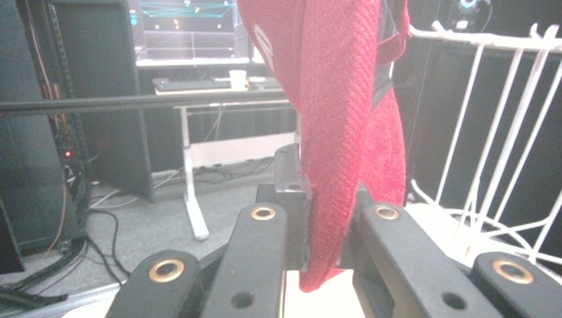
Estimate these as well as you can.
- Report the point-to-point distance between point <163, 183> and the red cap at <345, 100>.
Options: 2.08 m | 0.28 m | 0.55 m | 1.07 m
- 2.08 m
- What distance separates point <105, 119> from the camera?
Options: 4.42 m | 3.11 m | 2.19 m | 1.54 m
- 1.54 m
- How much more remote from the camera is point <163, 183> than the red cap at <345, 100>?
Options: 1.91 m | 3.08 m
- 1.91 m
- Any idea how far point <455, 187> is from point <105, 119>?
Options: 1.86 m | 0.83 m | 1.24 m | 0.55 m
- 1.86 m
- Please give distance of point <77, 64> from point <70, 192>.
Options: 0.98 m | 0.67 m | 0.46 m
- 0.67 m
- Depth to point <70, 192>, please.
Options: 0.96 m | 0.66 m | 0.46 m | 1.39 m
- 1.39 m
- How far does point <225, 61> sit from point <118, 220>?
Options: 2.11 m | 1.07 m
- 1.07 m
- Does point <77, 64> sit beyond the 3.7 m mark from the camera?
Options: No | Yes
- No
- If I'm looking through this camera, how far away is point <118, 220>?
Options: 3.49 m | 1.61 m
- 1.61 m
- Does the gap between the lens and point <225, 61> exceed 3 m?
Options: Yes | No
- No
